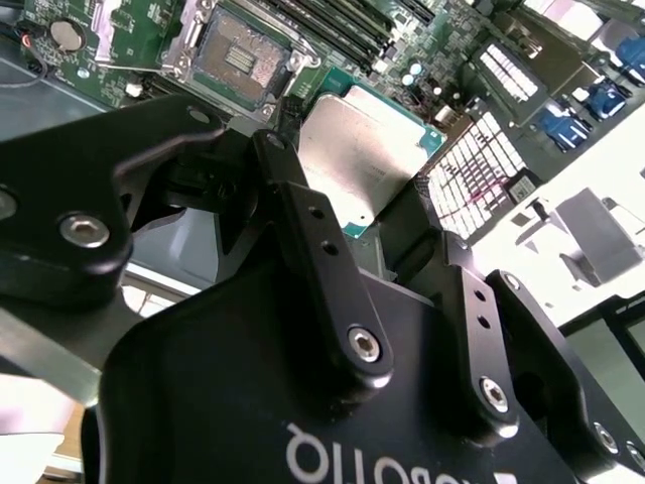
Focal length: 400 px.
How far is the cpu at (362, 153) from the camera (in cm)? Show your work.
Actual size ≈ 4.6 cm
Endpoints: (313, 109), (401, 189)
Size in pixels = √((401 - 313)² + (189 - 109)²) = 119 px
Depth = focal length × actual size / size in pixels = 400 × 4.6 / 119 = 15.5 cm
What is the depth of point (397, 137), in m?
0.15
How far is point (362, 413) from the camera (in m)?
0.07
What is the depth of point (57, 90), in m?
0.30
